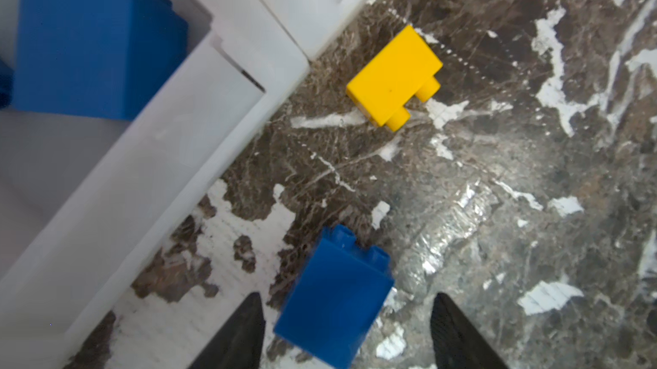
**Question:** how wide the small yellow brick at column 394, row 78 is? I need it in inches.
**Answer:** 0.8 in.

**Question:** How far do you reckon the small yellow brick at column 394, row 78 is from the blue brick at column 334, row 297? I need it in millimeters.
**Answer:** 78 mm.

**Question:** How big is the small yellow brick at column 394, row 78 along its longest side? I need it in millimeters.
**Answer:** 33 mm.

